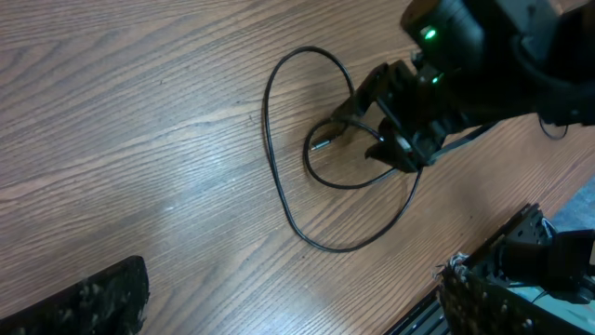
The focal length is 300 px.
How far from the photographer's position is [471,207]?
1.709 feet

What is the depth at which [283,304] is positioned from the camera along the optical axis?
368 millimetres

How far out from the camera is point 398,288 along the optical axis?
44.0 centimetres

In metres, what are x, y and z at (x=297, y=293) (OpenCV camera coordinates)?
(-0.002, 0.157, 0.377)

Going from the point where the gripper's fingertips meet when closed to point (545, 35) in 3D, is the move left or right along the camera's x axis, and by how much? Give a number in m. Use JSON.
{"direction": "right", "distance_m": 0.162}

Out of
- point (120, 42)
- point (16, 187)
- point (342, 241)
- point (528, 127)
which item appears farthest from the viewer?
point (528, 127)

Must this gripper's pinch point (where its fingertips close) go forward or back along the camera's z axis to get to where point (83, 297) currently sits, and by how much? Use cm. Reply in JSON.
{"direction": "back", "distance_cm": 2.8}

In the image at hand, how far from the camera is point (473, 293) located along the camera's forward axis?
7.9cm

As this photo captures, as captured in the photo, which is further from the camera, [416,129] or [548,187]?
[548,187]

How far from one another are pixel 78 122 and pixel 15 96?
55mm

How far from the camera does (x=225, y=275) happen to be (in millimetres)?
345

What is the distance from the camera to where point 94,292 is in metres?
0.07

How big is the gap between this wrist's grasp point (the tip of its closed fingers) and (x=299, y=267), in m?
0.30

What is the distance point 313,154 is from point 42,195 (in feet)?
0.97

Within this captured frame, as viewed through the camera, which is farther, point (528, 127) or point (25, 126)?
point (528, 127)

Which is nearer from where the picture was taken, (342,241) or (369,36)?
(342,241)

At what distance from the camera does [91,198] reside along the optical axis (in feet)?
0.99

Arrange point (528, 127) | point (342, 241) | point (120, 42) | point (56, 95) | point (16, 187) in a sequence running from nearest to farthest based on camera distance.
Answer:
point (16, 187) → point (56, 95) → point (120, 42) → point (342, 241) → point (528, 127)

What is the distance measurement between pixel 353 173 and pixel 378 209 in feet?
0.22

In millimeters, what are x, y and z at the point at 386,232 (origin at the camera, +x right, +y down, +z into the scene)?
(128, 94, 442)

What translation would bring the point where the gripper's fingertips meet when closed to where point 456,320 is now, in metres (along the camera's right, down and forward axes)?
(0.047, 0.011, -0.008)

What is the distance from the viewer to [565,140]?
66.8 cm

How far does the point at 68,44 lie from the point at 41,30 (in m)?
0.03

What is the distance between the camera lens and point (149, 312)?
12.24 inches

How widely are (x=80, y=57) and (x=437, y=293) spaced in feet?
1.81

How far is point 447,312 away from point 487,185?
1.776 feet

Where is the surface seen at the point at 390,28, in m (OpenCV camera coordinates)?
(0.150, -0.228, 0.493)
